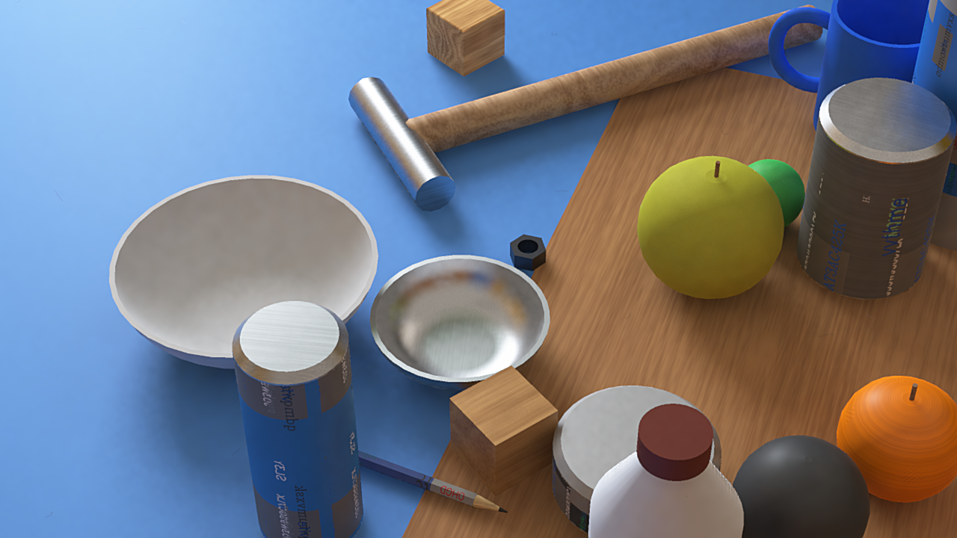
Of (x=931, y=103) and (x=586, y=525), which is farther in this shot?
(x=931, y=103)

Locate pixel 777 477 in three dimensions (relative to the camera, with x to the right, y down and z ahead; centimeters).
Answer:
(14.1, 9.8, 78.5)

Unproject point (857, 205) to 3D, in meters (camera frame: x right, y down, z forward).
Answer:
(0.207, -0.035, 0.911)

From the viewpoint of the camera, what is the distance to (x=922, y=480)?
2.686ft

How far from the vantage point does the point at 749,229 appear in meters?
0.912

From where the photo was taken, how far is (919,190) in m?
0.902

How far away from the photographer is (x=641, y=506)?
0.676 meters

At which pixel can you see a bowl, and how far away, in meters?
(238, 261), 0.982 meters

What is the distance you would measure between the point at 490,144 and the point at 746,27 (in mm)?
197

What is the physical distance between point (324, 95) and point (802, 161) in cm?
31.6

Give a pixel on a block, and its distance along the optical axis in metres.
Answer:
[502,430], 0.838 metres

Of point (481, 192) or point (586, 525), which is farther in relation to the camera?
point (481, 192)

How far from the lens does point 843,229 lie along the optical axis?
36.50 inches

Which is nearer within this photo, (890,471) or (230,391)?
(890,471)

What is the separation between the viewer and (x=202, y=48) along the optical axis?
3.763 feet

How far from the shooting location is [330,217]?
973 millimetres

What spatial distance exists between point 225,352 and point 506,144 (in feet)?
0.809

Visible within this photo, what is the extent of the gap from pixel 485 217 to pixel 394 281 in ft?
0.340

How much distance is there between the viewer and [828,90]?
3.424 ft
